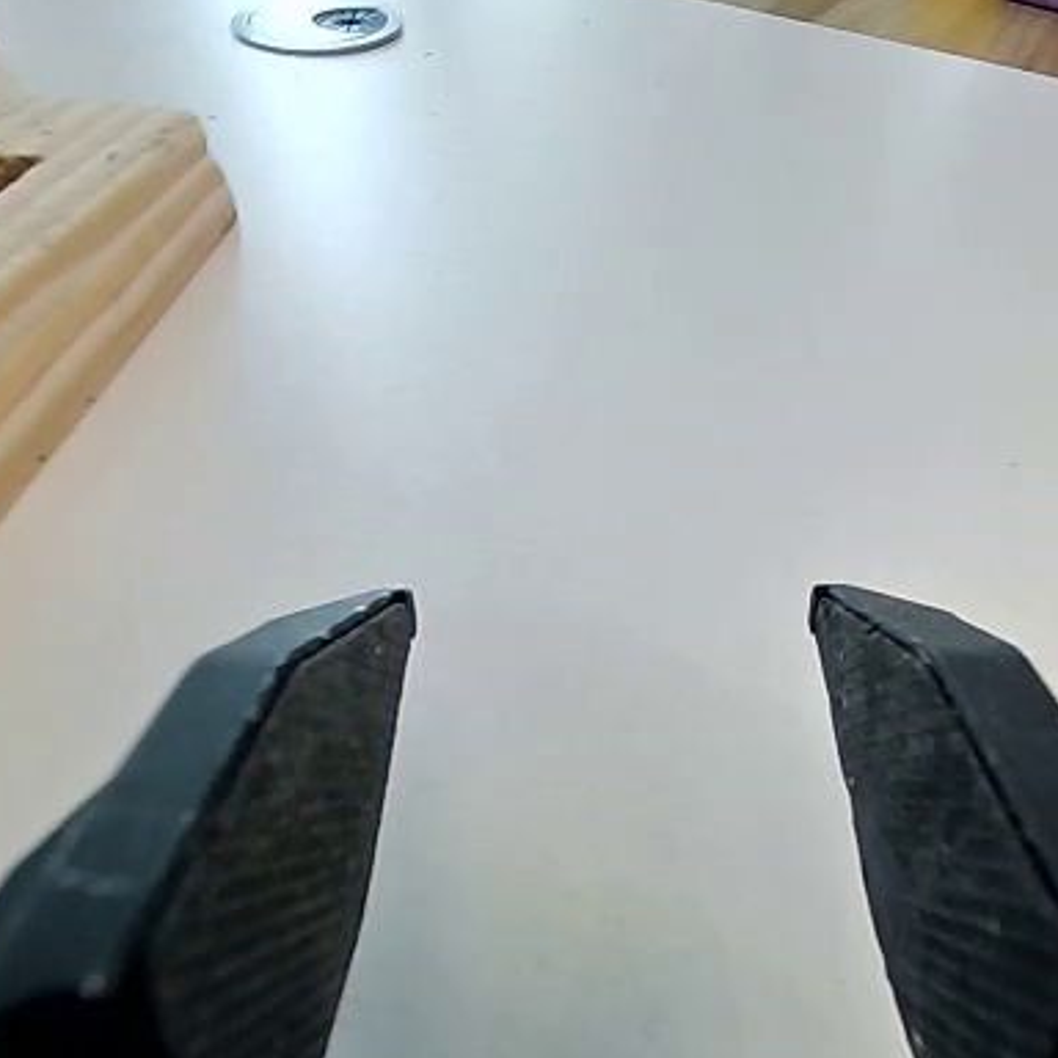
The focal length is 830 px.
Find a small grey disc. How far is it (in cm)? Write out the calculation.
Location: (340, 31)
Endpoints: (232, 30), (400, 30)
Span in the image = 400 - 232 = 168 px
Real span ~ 6.0 cm
Distance = focal length * real span / span in the image = 830 * 6.0 / 168 = 29.6 cm
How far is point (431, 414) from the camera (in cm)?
16.7
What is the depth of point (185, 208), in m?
0.192
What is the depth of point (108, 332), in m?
0.169
